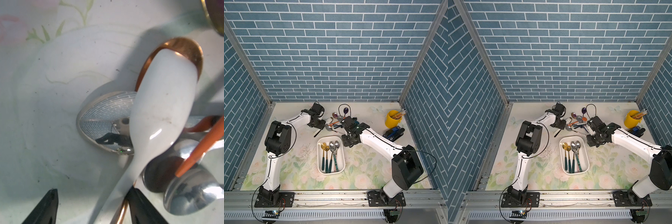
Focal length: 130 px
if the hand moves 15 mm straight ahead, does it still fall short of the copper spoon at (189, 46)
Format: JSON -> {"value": true}
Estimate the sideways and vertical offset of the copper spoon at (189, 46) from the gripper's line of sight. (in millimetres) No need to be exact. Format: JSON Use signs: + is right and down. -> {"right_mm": 62, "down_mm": -90}
